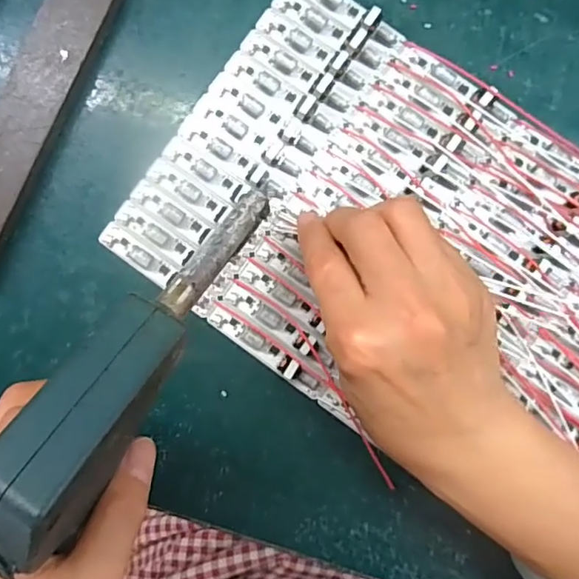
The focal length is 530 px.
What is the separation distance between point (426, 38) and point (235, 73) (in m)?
0.109

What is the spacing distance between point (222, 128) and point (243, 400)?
153mm

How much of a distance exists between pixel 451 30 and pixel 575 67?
0.071 meters

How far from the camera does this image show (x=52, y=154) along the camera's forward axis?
0.279m

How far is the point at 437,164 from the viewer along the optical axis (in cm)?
29.2

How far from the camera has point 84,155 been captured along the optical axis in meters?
0.281

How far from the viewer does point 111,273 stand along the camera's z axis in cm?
28.4

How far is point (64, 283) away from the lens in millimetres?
281

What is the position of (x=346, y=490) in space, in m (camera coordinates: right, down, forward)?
(0.026, 0.107, 0.305)

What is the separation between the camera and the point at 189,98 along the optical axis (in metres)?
0.286

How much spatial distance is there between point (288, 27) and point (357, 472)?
0.250 meters

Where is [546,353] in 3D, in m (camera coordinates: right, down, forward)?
(0.134, 0.032, 0.316)

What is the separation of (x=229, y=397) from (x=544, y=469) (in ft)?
0.484

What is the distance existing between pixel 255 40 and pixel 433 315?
0.599 ft

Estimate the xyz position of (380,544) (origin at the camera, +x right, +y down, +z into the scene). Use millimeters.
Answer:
(44, 137, 311)

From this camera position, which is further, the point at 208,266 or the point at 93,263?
the point at 93,263

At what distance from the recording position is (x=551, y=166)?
1.001 ft

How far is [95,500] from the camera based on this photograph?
19.7cm

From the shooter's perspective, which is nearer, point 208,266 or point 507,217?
point 208,266

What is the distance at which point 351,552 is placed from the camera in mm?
309
